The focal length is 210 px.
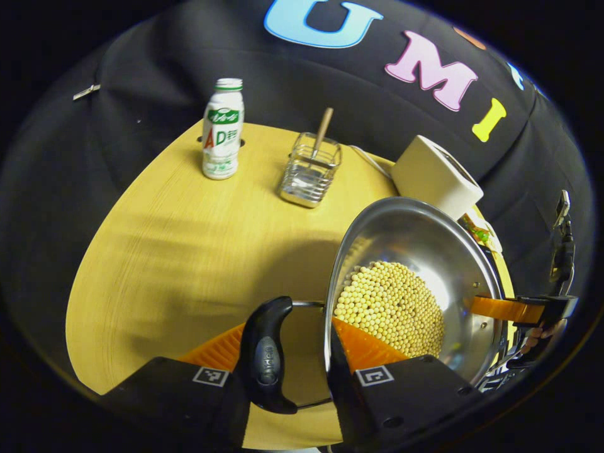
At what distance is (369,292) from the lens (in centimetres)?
18.5

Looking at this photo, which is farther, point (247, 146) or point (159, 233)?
point (247, 146)

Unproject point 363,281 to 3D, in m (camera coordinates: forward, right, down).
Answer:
(0.192, 0.063, 0.063)

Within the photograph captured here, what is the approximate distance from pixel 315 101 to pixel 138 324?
0.704 metres

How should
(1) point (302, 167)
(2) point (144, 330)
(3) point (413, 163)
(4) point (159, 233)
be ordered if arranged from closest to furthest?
1. (2) point (144, 330)
2. (4) point (159, 233)
3. (1) point (302, 167)
4. (3) point (413, 163)

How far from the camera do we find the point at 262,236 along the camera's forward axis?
0.277m

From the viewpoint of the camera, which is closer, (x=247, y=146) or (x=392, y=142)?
(x=247, y=146)

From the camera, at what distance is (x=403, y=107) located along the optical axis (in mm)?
500

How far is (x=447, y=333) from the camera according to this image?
0.180m

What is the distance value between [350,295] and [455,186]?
0.334 meters

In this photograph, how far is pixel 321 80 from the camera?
0.445 m

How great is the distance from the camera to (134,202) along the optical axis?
0.771 feet

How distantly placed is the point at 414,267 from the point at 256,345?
0.743 ft

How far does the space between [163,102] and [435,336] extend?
0.842 meters

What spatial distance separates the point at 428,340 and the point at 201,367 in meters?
0.242

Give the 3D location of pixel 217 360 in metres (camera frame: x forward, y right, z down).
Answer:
(0.072, -0.041, 0.075)

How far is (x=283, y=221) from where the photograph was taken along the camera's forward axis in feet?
1.007

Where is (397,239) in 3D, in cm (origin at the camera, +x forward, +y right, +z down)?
(22.1, 11.5, 1.7)

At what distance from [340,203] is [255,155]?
21.4cm

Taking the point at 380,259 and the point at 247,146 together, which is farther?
the point at 247,146

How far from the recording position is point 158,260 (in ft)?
0.663

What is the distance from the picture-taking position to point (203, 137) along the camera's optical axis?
25.2cm

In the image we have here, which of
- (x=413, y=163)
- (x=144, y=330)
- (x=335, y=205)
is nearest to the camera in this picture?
(x=144, y=330)
